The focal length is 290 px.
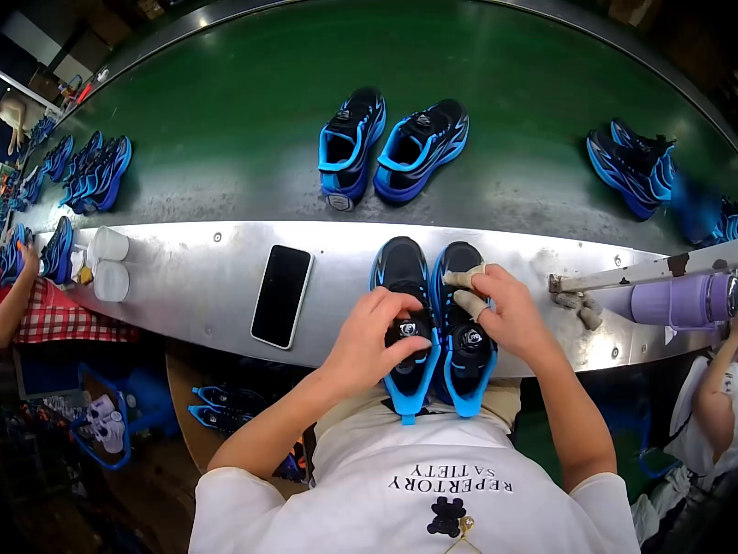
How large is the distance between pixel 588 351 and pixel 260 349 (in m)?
0.581

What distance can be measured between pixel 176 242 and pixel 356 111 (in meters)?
0.431

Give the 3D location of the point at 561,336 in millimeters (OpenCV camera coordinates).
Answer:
(333, 105, 401)

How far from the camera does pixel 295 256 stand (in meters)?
0.438

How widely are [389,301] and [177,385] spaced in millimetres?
746

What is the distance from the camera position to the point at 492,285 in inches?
11.38

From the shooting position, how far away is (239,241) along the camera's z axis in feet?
1.539

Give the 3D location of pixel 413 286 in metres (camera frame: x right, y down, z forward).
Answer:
(0.058, 0.012, 0.365)

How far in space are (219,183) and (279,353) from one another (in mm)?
363

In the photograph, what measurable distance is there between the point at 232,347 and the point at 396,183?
0.387 metres

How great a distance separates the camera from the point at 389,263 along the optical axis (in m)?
0.387

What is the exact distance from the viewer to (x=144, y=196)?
1.765 feet

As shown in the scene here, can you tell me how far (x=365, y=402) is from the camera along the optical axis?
0.430 m

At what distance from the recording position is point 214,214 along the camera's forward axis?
1.646ft

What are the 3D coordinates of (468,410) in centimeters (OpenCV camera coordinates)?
(12.3, 16.5, 30.8)

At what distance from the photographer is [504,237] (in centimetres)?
84.9

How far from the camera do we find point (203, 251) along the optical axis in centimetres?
47.3

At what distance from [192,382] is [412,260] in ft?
2.480
